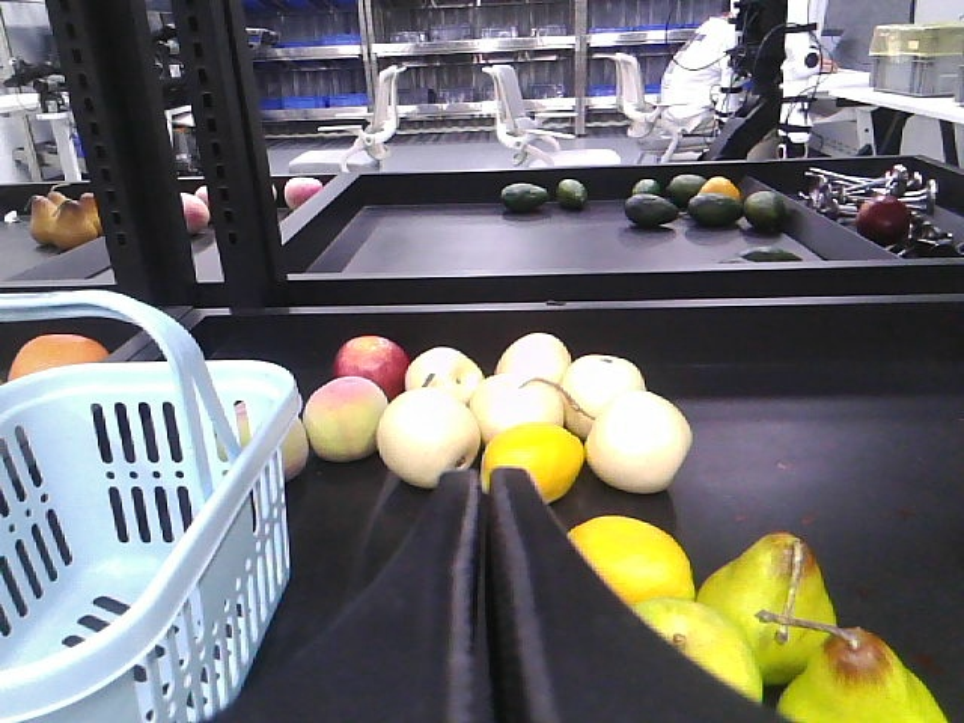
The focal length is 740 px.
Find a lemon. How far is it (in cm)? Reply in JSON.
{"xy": [547, 451], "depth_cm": 57.4}
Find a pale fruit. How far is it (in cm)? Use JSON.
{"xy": [640, 437], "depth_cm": 57.1}
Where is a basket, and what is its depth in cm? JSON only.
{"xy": [145, 565], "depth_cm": 54.0}
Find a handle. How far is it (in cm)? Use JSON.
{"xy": [48, 305], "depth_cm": 33.6}
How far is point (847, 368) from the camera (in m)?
0.794
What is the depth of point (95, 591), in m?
0.520
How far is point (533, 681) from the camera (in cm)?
6.5
